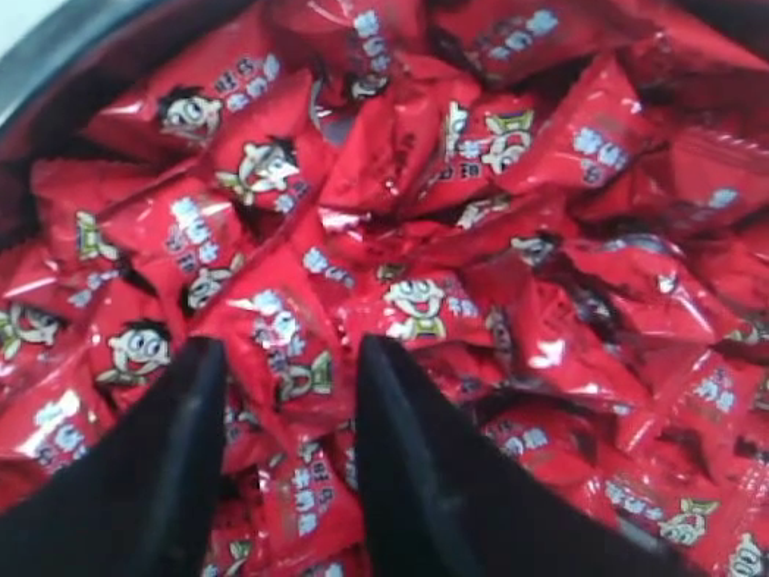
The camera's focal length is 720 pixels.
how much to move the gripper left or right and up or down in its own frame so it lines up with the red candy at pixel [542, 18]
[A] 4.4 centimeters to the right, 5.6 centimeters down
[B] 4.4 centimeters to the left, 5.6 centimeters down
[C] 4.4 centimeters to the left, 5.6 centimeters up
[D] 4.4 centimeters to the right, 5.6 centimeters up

[D] 4.4 centimeters to the right, 5.6 centimeters up

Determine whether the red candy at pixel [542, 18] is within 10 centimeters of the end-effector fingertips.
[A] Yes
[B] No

[A] Yes

